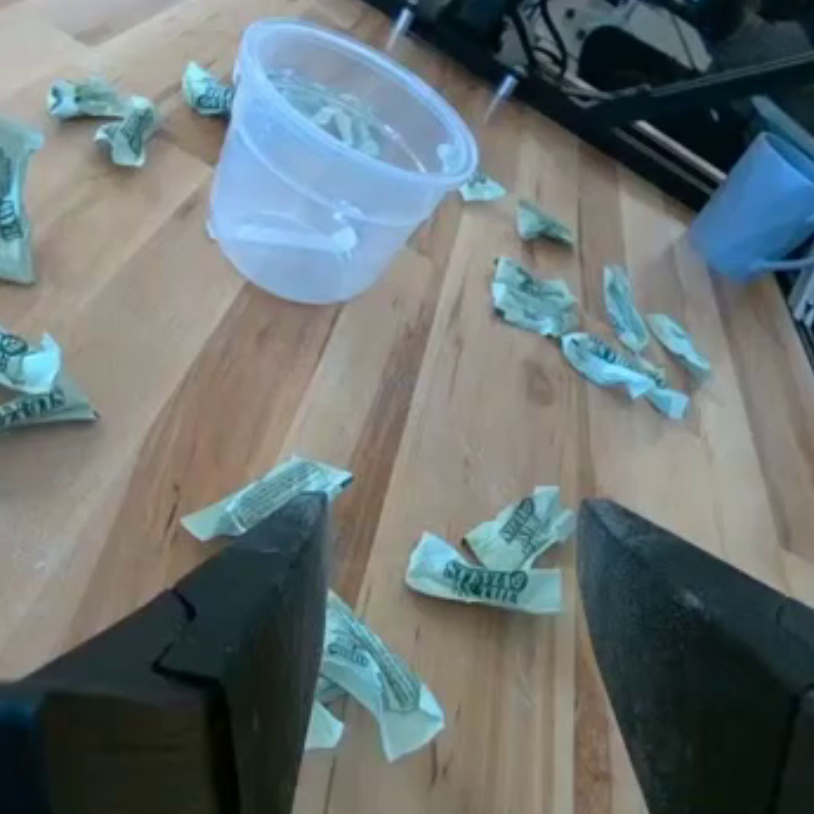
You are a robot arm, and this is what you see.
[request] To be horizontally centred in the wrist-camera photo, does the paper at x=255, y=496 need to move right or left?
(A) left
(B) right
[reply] B
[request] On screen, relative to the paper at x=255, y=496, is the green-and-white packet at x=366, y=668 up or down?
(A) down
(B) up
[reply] A
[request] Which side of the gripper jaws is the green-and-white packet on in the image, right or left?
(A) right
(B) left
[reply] B
